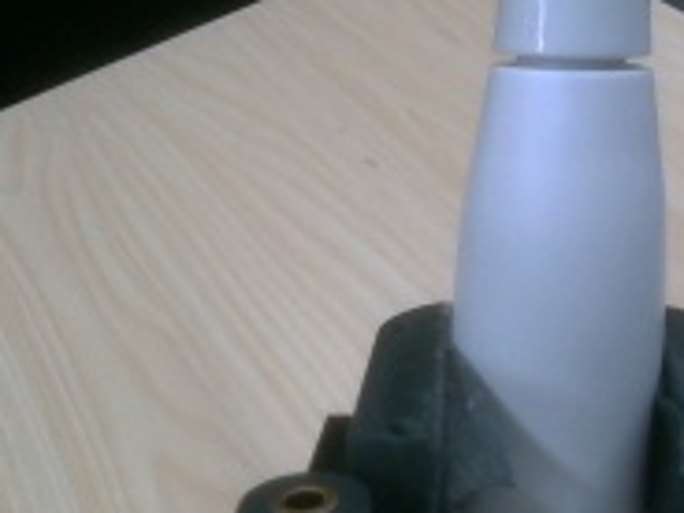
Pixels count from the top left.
Let me know the depth of the surface at <258, 243>. (Unit: cm) Roughly is fine. -> Approximately 38 cm.
what is distance of the surface at <143, 217> to the camera
(Unit: cm) Roughly is fine. -> Approximately 41 cm.
Hey, which is nearer the camera, the surface at <537, 180> or the surface at <13, 94>? -> The surface at <537, 180>.
Let me know the depth of the surface at <615, 243>. (Unit: cm) Roughly is fine. -> Approximately 8 cm.
For this image, is the camera closer to the surface at <161, 87> or not, when compared with the surface at <276, 421>? Write 1 for yes and 0 for no. -> 0
